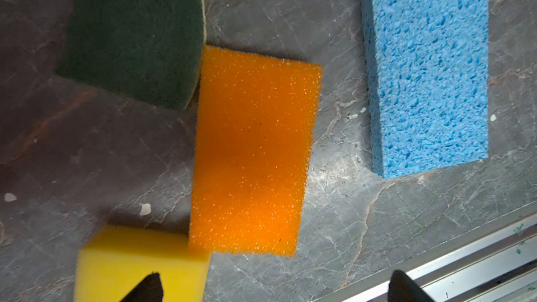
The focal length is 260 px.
Would a person carrying the chunky yellow foam block at [131, 258] over to the flat orange foam sponge at [252, 150] have to move it toward the right or the left side of the photo?
right
To reach the chunky yellow foam block at [131, 258] in this image, which way should the flat orange foam sponge at [252, 150] go vertically?
down
